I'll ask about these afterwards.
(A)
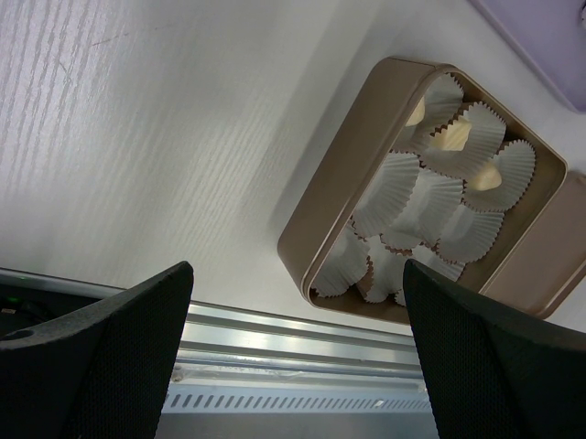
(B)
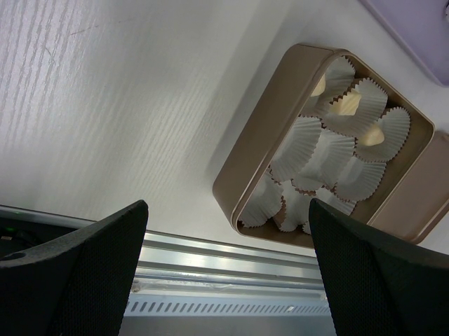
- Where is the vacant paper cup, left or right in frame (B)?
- right
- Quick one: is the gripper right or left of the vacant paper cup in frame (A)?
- left
